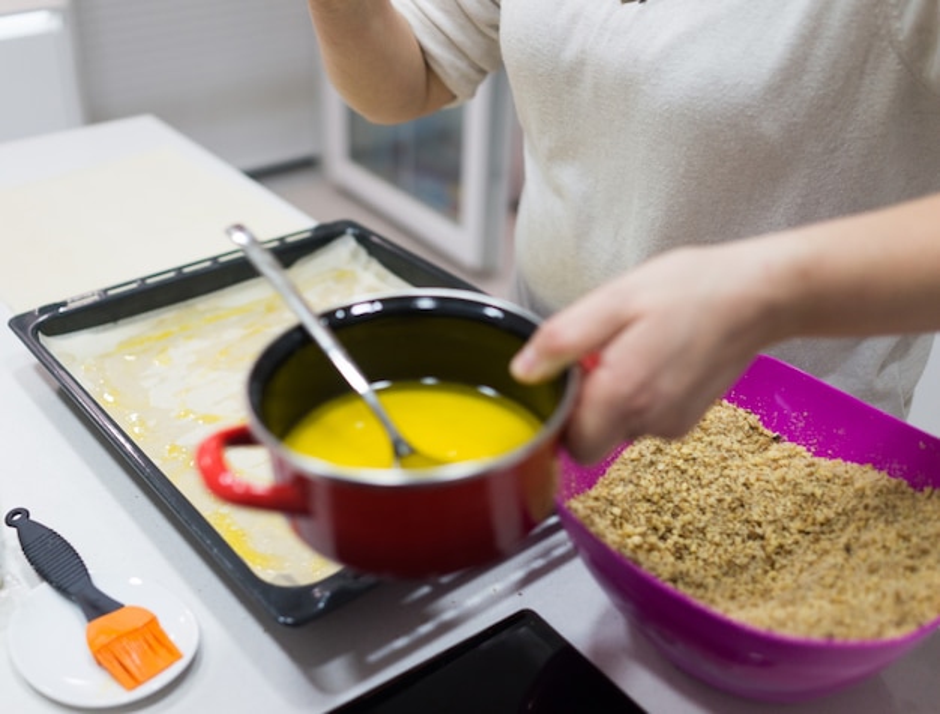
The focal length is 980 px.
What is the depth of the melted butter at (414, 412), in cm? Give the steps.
Opposite edges: (294, 427), (541, 427)
True size ≈ 13.9 cm
Apparent size = 541 - 294 = 247 px
Depth = focal length * true size / apparent size = 980 * 13.9 / 247 = 55.1 cm
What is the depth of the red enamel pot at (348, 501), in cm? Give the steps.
Opposite edges: (196, 451), (557, 451)
True size ≈ 18.7 cm
Apparent size = 557 - 196 = 361 px
Depth = focal length * true size / apparent size = 980 * 18.7 / 361 = 50.8 cm
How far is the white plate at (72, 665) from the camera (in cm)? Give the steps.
Opposite edges: (7, 640), (199, 640)
True size ≈ 13.5 cm
Apparent size = 199 - 7 = 192 px
Depth = focal length * true size / apparent size = 980 * 13.5 / 192 = 68.9 cm
